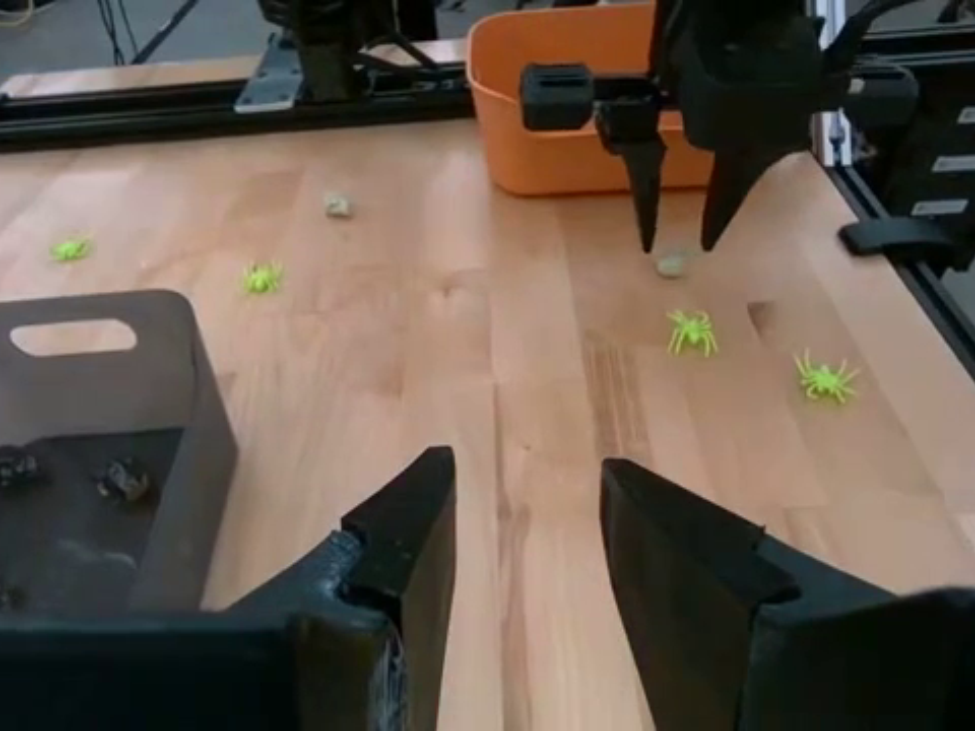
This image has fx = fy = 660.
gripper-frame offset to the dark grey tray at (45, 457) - Left: 21.5 cm; down: 9.5 cm; forward: 19.0 cm.
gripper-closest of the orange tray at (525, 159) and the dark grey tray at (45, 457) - The dark grey tray.
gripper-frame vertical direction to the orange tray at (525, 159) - Up.
